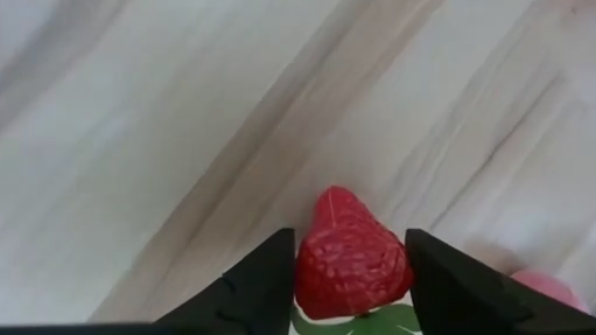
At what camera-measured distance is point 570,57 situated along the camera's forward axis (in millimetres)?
123

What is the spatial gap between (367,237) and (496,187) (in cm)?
6.3

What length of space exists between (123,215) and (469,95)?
0.346ft

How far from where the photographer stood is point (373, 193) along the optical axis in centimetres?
11.5

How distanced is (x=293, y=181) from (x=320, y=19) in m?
0.04

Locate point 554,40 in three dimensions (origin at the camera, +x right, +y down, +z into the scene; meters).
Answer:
(0.084, -0.042, 0.119)

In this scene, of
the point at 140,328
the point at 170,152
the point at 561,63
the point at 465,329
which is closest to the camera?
the point at 140,328

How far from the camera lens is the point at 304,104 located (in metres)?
0.10

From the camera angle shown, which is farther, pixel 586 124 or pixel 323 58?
pixel 586 124

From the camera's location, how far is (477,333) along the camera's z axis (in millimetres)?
65

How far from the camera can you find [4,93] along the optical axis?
0.09 m

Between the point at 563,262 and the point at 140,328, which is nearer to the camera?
the point at 140,328

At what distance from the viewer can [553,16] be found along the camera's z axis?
0.385ft

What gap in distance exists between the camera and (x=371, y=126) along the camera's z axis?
110 mm

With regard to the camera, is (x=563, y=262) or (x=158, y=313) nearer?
(x=158, y=313)

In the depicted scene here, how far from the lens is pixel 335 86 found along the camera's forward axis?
4.10 inches

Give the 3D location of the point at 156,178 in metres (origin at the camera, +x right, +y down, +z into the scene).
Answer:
(-0.036, 0.003, 0.098)

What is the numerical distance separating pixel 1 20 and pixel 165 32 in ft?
0.10

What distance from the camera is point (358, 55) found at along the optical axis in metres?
0.10

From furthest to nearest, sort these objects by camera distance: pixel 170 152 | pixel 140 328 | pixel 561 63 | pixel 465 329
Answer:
pixel 561 63
pixel 170 152
pixel 465 329
pixel 140 328

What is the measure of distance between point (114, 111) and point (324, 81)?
0.173 feet

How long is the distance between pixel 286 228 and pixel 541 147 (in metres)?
0.10

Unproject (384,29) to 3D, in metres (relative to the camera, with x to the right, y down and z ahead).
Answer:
(0.024, -0.038, 0.104)
